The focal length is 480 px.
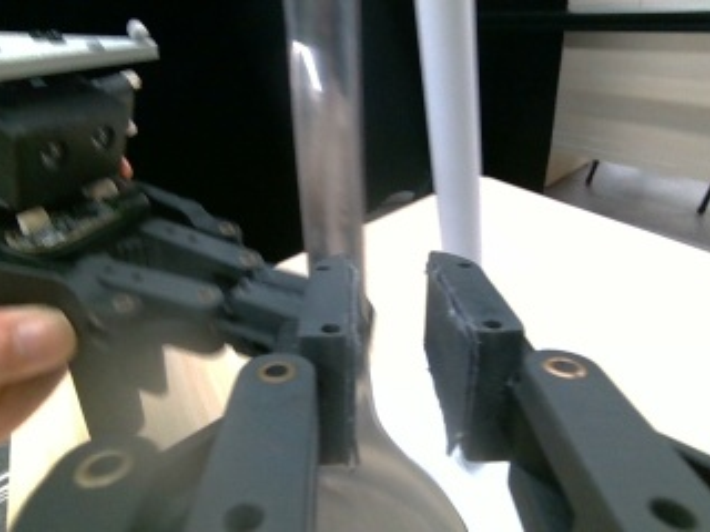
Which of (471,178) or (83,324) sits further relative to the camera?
(471,178)

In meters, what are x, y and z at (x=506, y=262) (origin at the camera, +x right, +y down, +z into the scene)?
(0.156, -0.003, 0.498)

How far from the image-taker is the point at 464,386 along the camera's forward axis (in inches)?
2.97

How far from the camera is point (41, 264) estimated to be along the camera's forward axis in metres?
0.144

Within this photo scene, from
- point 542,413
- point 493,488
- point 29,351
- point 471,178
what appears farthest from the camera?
point 493,488

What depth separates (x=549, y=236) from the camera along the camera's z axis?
0.527 meters

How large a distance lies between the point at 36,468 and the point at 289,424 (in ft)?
1.393

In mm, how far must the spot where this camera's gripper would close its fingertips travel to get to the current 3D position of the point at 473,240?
104

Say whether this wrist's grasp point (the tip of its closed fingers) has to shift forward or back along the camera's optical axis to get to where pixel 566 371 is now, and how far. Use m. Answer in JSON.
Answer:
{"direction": "back", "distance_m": 0.045}

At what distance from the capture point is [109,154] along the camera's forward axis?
17.4cm

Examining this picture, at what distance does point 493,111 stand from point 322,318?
1427 mm

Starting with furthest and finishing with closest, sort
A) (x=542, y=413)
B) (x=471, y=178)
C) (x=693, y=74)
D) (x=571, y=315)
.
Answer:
1. (x=693, y=74)
2. (x=571, y=315)
3. (x=471, y=178)
4. (x=542, y=413)

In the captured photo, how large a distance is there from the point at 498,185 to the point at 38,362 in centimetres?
59.9

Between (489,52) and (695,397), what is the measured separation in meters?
1.169

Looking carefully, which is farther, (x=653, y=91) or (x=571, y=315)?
(x=653, y=91)

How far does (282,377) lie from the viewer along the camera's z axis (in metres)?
0.071

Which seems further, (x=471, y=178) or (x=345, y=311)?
(x=471, y=178)

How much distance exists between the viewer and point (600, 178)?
7.101ft

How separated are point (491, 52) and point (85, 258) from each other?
4.416 ft

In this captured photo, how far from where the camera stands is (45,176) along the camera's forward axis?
151mm

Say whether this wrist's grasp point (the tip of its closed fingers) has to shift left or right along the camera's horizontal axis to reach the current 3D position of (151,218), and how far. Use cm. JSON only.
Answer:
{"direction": "left", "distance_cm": 8.5}

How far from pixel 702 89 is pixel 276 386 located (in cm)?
167.7

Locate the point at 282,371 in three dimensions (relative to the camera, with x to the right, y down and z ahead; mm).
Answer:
(-11, 16, 73)

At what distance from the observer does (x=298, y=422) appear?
2.39 inches

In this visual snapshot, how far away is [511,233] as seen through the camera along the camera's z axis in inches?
21.35

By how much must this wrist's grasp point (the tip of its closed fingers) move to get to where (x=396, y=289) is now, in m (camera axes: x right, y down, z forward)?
(0.035, 0.017, 0.384)

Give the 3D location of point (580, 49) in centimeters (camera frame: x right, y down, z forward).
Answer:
(73.3, -70.5, 157.1)
